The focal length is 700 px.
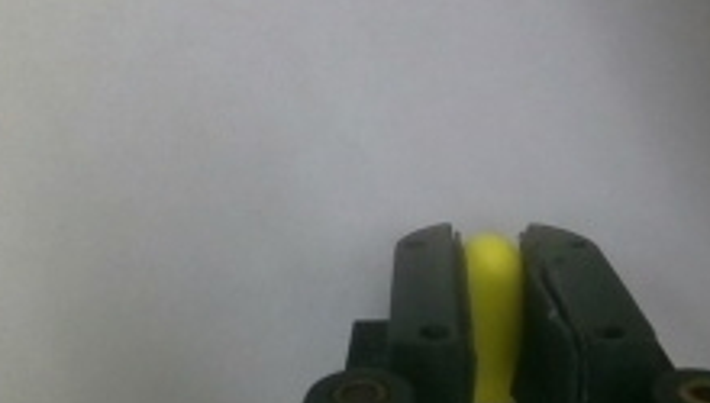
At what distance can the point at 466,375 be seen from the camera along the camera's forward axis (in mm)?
72

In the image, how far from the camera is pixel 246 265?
117mm

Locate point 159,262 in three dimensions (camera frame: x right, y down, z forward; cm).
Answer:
(-3.2, 1.0, 11.9)

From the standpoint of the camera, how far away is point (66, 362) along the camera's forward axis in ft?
0.379

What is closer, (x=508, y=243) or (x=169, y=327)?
(x=508, y=243)

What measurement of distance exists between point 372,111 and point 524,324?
5.2 cm

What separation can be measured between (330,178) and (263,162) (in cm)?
1.2

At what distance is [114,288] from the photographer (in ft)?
0.388

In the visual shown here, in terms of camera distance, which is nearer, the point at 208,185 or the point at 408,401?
the point at 408,401

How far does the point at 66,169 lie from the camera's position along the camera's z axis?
124 millimetres

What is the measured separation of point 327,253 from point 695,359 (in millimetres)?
62

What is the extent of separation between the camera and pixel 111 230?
0.396 feet

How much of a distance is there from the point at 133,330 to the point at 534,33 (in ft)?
0.279

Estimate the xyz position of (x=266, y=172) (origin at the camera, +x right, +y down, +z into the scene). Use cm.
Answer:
(-1.5, -0.5, 12.1)

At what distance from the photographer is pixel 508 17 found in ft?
0.412

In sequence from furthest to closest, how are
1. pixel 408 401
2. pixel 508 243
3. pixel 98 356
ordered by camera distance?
1. pixel 98 356
2. pixel 508 243
3. pixel 408 401

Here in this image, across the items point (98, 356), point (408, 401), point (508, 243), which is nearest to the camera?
point (408, 401)

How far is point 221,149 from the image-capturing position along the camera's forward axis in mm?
123

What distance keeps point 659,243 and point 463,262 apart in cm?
4.5

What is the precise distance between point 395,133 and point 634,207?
0.043 metres

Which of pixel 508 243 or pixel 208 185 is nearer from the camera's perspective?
pixel 508 243

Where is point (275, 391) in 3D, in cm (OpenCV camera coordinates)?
(-1.2, 3.0, 11.2)

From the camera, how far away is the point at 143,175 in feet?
0.403
